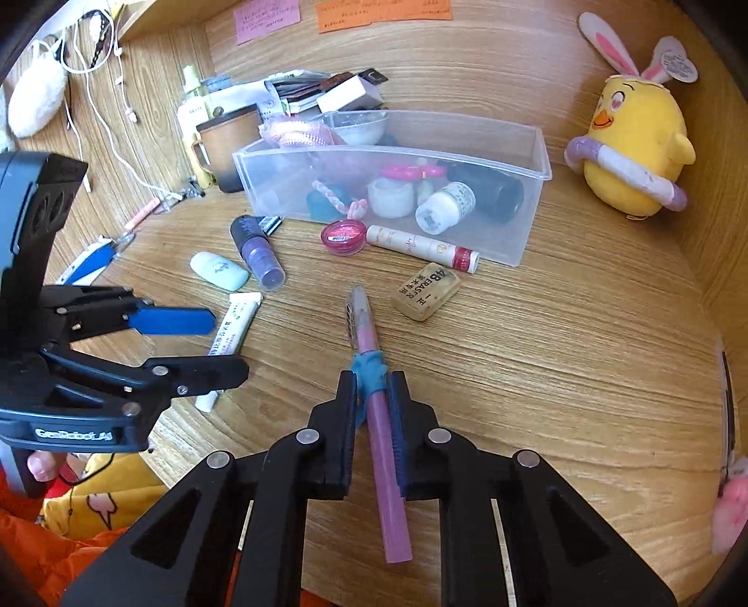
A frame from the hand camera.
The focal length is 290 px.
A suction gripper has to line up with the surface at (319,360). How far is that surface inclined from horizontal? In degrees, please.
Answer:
Approximately 0°
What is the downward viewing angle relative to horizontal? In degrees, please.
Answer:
Approximately 46°
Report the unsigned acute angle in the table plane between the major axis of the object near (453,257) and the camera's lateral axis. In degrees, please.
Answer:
Approximately 32°
